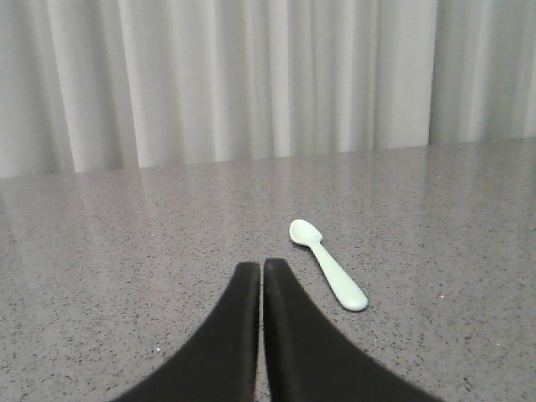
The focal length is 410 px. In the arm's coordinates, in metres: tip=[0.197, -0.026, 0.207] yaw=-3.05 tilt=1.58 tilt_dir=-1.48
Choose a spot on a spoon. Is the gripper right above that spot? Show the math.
Spoon: pixel (328, 265)
Where the gripper would land: below the picture
Gap right in the picture ≈ 0.061 m
Gap up in the picture ≈ 0.220 m
Picture right, in the arm's axes = (cos(yaw), sin(yaw)) = (cos(-3.05), sin(-3.05)) = (-0.996, -0.091)
Picture up, in the arm's axes = (-sin(yaw), cos(yaw)) = (0.091, -0.996)
Move = gap right × picture right + gap up × picture up = 0.061 × (-0.996, -0.091) + 0.220 × (0.091, -0.996) = (-0.041, -0.225) m
New position = tip + move = (0.197, -0.026) + (-0.041, -0.225) = (0.156, -0.251) m
Distance to move = √((-0.041)² + (-0.225)²) = 0.229 m
Lined up (within 0.02 m)? 0.229 ≥ 0.02, so no
